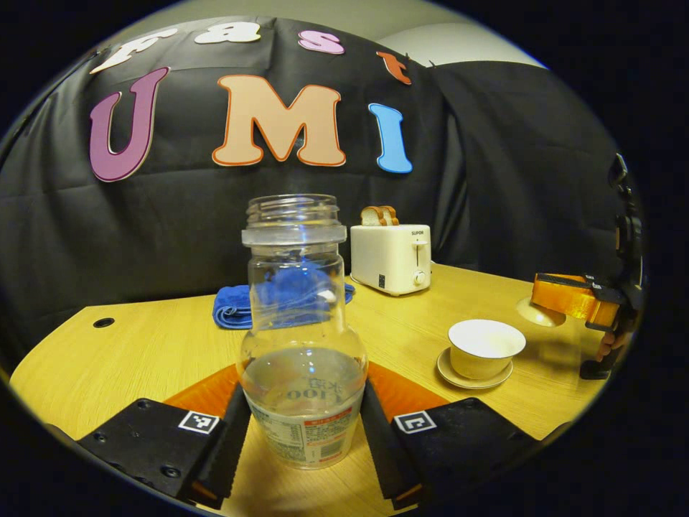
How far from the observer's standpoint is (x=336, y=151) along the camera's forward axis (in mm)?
531

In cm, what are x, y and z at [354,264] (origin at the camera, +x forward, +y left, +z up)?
(60.7, -2.8, -1.8)

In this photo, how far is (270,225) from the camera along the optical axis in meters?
0.079

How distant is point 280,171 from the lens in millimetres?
472

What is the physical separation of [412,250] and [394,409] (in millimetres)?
417

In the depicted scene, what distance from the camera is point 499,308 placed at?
0.372 m

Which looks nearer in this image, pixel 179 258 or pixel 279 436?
pixel 279 436

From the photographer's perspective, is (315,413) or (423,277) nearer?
(315,413)

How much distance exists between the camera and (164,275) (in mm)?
401

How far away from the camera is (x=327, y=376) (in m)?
0.083

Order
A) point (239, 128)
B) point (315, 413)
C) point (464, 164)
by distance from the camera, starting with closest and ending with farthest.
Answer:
point (315, 413)
point (239, 128)
point (464, 164)

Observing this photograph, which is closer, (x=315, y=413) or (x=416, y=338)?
(x=315, y=413)

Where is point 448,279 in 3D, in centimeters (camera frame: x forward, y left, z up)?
(59.5, -29.4, -6.4)

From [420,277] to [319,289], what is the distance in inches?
17.04

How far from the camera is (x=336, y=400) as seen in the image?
8.1 cm

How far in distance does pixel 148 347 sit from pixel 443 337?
45.2 cm

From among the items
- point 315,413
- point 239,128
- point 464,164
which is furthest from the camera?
point 464,164

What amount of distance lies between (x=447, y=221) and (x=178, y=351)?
34.79 inches

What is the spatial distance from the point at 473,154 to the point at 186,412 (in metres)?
0.996

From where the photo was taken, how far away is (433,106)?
26.52 inches

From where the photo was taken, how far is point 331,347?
8.8cm

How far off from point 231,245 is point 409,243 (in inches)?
14.96

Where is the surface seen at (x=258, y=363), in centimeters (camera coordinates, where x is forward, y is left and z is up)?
(8.2, 3.4, -5.0)
